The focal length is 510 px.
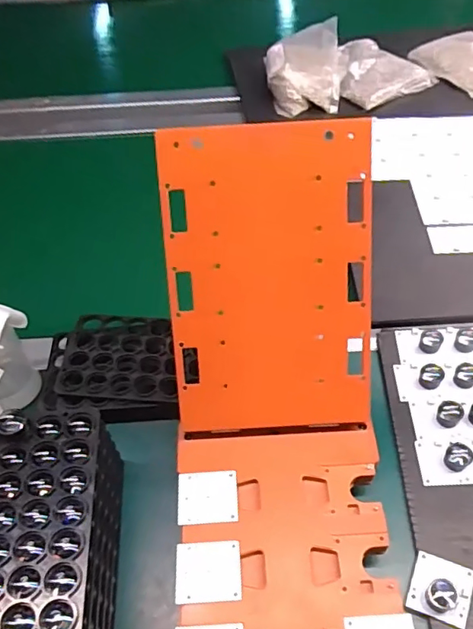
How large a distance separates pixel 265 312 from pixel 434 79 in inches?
24.89

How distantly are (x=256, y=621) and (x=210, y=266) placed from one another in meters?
0.267

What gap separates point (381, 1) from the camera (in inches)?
51.34

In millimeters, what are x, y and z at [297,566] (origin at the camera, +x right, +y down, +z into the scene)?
(46, 187, 355)

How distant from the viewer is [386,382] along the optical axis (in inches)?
19.70

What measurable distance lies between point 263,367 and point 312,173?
15.2 cm

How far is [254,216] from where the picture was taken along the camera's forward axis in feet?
1.368

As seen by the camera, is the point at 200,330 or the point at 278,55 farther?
the point at 278,55

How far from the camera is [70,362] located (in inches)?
19.65

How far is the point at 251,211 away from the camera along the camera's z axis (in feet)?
1.367

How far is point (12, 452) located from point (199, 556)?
161 millimetres

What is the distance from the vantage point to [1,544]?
0.329 metres

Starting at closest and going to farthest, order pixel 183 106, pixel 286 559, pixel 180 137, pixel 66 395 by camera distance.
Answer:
pixel 286 559 < pixel 180 137 < pixel 66 395 < pixel 183 106

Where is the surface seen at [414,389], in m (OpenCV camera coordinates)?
(0.174, 0.074, 0.491)

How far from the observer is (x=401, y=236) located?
628 mm

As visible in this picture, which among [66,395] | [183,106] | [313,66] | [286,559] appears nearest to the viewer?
[286,559]

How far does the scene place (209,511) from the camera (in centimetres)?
38.7

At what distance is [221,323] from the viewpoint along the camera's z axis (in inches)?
16.44

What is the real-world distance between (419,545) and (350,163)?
30.5 cm

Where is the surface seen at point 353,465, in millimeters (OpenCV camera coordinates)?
(98, 126, 411)

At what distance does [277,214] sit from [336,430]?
184mm

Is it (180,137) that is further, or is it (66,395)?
(66,395)

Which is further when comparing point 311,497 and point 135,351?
point 135,351
